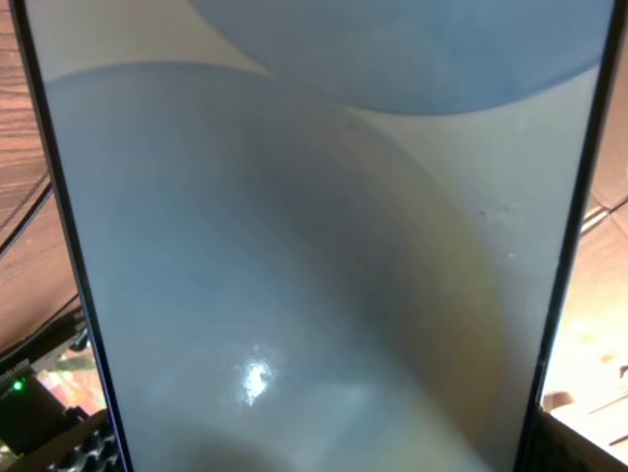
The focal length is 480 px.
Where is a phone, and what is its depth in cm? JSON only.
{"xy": [321, 154], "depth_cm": 6.3}
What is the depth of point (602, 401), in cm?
91.0
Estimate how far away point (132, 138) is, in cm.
6.2
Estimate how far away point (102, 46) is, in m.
0.058
